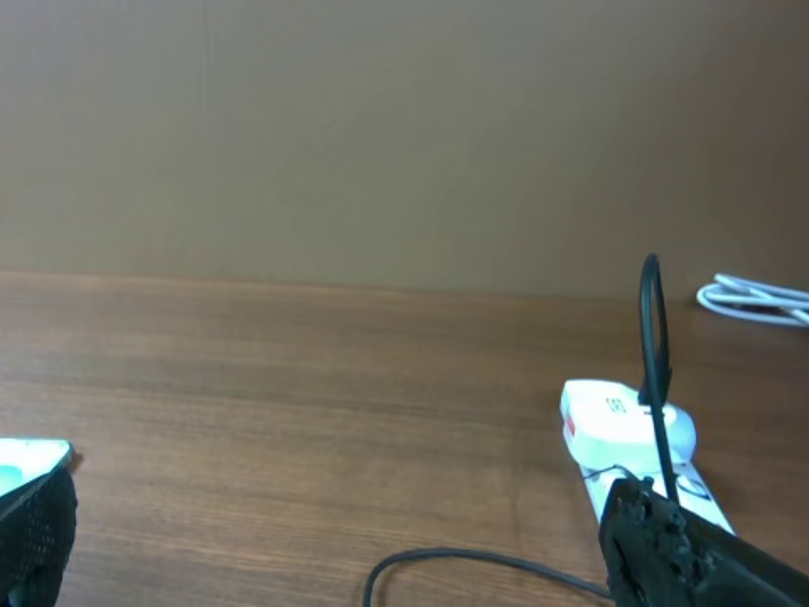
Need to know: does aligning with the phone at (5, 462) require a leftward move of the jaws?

yes

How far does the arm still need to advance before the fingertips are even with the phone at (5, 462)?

About 21.5 centimeters.

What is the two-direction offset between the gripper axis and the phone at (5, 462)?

22.7 centimeters left, 18.0 centimeters down.

